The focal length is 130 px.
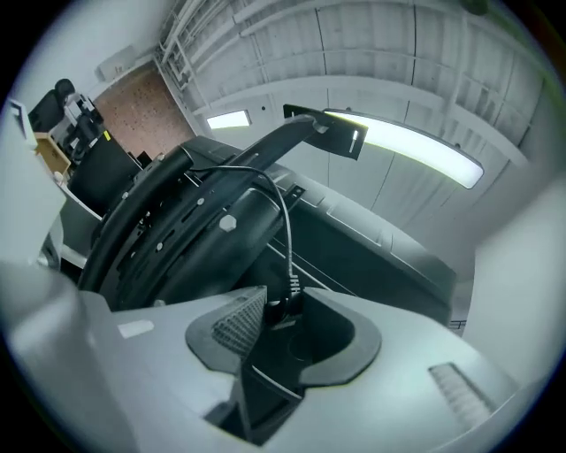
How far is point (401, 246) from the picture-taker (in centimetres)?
23.9

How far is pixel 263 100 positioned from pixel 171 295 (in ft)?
6.76

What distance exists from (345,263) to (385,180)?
1.52 metres

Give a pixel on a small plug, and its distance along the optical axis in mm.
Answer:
[282, 310], 93 mm

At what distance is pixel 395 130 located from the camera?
0.56 metres

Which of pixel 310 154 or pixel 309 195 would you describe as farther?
pixel 310 154

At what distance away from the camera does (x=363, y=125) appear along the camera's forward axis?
24.7cm

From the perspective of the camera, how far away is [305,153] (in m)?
1.71

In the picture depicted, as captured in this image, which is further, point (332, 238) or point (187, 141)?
point (187, 141)

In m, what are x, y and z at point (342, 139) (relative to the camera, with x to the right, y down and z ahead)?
(0.156, -0.228, 0.311)

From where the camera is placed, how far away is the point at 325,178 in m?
1.84

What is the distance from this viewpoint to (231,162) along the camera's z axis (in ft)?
0.68

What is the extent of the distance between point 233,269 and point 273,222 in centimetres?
5.3

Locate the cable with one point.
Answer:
[287,225]

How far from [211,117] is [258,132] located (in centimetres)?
82.8

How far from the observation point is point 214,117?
5.245ft

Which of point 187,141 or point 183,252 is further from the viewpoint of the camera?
point 187,141

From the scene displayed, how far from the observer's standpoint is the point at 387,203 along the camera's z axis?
139.9 cm

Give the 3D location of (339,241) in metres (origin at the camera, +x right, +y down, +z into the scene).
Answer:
(0.102, 0.036, 0.240)
